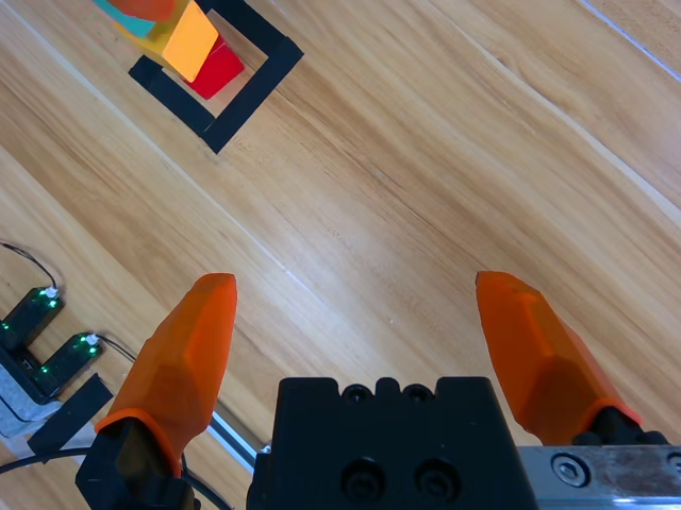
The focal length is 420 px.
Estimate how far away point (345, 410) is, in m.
0.076
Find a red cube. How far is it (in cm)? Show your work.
Location: (223, 66)
Edge pixels: (193, 90), (231, 51)
Apparent size = √((231 − 193)² + (90 − 51)²) = 54 px
Physical size ≈ 3.9 cm
Distance from the camera = focal length × physical size ÷ apparent size = 420 × 3.9 ÷ 54 = 30.3 cm
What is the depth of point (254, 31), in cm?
32.0
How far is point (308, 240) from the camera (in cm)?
31.8
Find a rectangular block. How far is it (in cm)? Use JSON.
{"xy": [181, 41], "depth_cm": 25.3}
